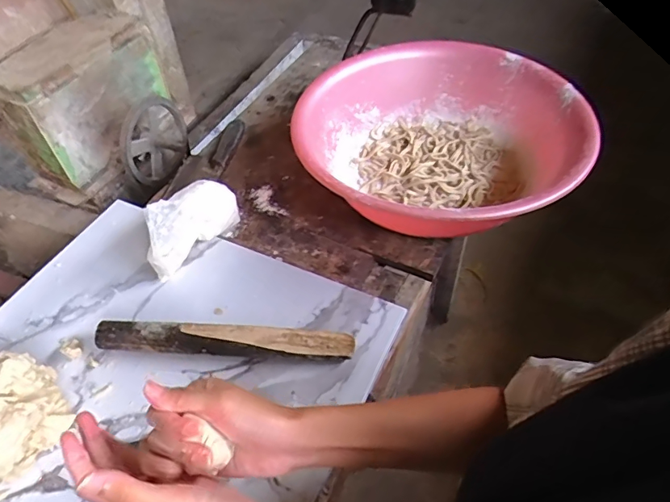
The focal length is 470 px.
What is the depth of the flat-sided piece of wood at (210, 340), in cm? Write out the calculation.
Endpoints: (95, 333), (355, 347)
Actual size ≈ 30.9 cm
Size in pixels = √((355 - 95)² + (347 - 333)²) = 260 px
Depth = focal length · actual size / size in pixels = 470 · 30.9 / 260 = 55.9 cm
